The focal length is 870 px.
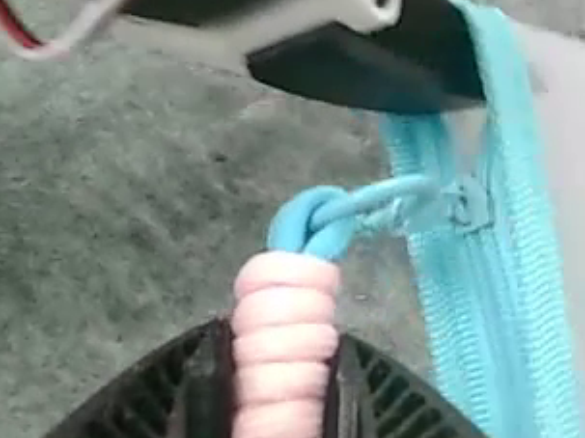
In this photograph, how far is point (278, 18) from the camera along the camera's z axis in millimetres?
137

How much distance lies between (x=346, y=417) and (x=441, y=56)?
7.8 centimetres

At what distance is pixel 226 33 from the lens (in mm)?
143

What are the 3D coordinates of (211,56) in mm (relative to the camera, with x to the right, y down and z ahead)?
(-14, -28, 150)

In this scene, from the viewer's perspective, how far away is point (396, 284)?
26.2cm

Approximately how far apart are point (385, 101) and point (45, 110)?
12.8cm

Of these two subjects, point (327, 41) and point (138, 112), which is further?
point (138, 112)

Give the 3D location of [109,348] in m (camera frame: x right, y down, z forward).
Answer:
(-0.050, 0.035, 0.240)

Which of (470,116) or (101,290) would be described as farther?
(101,290)

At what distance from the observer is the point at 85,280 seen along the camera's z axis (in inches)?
9.62

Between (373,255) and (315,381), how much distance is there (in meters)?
0.14

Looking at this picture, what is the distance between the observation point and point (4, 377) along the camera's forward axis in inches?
9.17

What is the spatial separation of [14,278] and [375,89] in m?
0.13

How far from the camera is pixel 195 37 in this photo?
0.14 metres

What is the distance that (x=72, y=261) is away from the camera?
245mm

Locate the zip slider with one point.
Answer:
(470,207)

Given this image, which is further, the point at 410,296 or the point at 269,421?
the point at 410,296

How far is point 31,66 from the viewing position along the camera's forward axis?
10.23 inches
